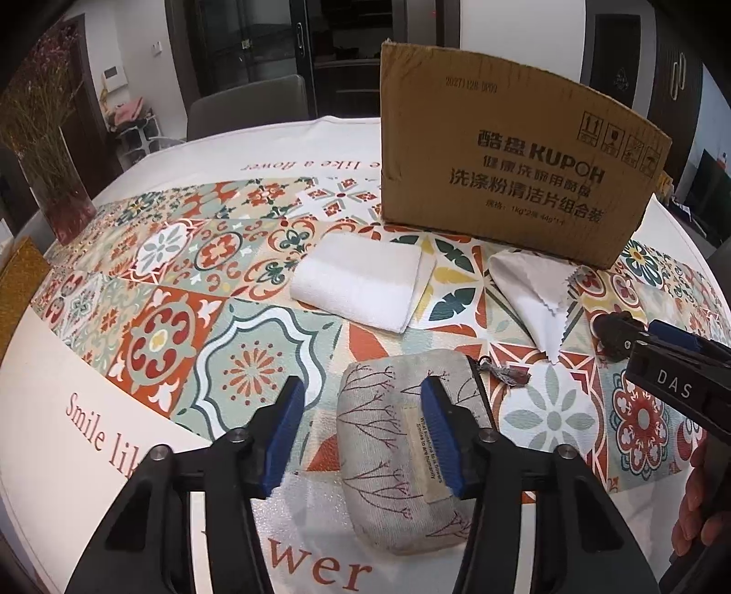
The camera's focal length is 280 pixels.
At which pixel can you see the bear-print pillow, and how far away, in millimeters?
I can't see the bear-print pillow here.
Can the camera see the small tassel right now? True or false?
True.
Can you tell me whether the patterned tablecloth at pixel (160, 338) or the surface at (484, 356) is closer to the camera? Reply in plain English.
Weighing the patterned tablecloth at pixel (160, 338) against the surface at (484, 356) for camera distance, the nearer is the surface at (484, 356).
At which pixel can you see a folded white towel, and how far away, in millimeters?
(361, 286), 182 mm
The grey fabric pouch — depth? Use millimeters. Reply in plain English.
As far as I can tell, the grey fabric pouch is 107 mm from the camera.
